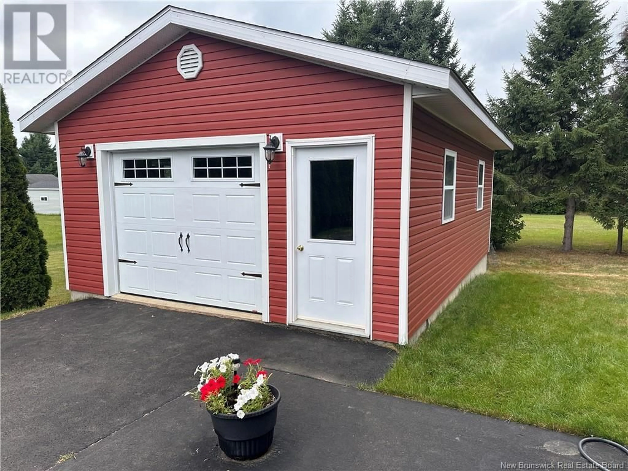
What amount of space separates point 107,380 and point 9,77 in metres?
5.09

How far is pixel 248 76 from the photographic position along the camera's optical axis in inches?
183

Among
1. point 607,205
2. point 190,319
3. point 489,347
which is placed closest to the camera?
point 489,347

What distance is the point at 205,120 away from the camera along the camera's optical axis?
4.97 m

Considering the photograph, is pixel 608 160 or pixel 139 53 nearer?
pixel 139 53

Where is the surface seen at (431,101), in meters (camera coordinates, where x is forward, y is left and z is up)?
(4.22, -1.20, 1.37)

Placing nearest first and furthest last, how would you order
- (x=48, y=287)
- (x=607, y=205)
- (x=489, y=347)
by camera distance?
(x=489, y=347), (x=48, y=287), (x=607, y=205)

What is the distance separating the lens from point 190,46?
16.1 feet

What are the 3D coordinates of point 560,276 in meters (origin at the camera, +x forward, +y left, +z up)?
(8.65, -5.16, -0.86)

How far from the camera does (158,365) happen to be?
3.79 metres

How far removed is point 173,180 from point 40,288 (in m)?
2.70

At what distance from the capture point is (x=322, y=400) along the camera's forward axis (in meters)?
3.15

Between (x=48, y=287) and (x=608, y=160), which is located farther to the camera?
(x=608, y=160)

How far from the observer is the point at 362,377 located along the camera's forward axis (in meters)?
3.53

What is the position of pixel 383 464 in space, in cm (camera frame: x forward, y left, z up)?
(241, -40, -134)

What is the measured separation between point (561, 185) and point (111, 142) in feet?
39.7

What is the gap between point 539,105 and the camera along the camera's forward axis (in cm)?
1223

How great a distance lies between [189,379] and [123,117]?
3760mm

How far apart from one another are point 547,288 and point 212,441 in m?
6.81

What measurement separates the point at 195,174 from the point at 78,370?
2.63m

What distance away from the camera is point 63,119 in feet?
19.5

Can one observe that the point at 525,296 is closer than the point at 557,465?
No

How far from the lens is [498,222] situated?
12875 millimetres
